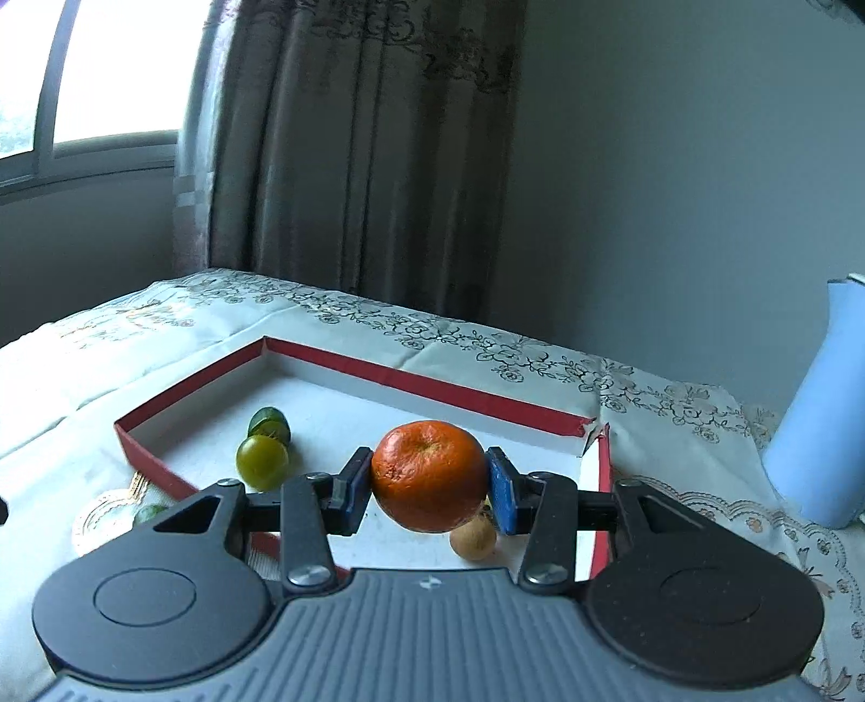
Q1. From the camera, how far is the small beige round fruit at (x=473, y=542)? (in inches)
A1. 8

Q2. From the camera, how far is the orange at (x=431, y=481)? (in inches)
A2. 4

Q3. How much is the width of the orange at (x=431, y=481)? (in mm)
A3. 35

